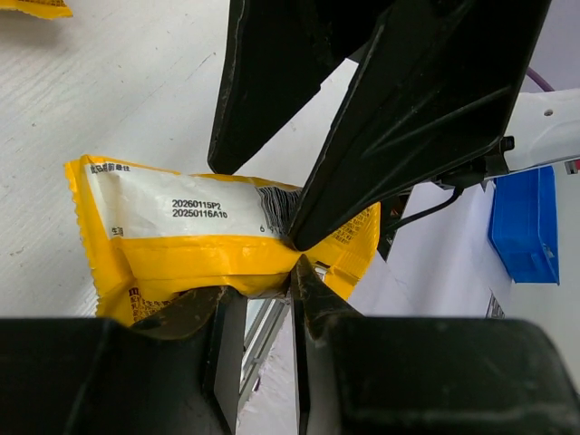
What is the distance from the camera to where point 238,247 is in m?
0.11

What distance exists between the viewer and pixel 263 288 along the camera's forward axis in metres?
0.12

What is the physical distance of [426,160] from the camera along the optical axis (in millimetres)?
119

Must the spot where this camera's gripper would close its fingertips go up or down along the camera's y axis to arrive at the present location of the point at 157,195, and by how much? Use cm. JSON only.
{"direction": "up", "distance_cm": 2.4}

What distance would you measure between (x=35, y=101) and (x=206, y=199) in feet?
0.56

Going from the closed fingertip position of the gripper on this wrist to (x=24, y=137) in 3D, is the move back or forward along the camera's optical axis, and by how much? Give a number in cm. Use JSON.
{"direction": "forward", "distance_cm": 5.4}

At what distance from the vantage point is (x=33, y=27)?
0.21 meters

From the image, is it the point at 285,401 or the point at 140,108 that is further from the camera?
the point at 285,401

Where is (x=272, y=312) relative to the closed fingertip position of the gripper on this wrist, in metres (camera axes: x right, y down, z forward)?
(-0.004, 0.066, 0.174)

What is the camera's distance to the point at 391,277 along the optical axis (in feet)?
1.53

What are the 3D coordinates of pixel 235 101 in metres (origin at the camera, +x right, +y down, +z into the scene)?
(-0.017, -0.043, 0.128)

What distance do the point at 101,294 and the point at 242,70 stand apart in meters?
0.09

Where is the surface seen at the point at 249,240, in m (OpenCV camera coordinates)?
(-0.010, 0.006, 0.110)

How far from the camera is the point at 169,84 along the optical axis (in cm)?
26.8

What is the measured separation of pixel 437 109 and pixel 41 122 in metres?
0.22

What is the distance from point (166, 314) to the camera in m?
0.08

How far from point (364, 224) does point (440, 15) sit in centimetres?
9.5

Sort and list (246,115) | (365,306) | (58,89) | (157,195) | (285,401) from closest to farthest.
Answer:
1. (157,195)
2. (246,115)
3. (58,89)
4. (285,401)
5. (365,306)

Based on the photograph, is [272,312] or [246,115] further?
[272,312]

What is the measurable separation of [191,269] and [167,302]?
0.50 inches

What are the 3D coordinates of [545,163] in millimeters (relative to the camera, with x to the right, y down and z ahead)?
(256, -56, 344)

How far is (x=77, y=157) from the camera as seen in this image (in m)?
0.22

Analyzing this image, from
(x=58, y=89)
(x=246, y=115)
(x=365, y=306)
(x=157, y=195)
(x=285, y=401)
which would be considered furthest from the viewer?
(x=365, y=306)

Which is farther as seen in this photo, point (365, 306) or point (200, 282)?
point (365, 306)

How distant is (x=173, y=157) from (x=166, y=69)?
6.7 centimetres

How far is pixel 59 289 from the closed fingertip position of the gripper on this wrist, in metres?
0.14

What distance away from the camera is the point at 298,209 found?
112 millimetres
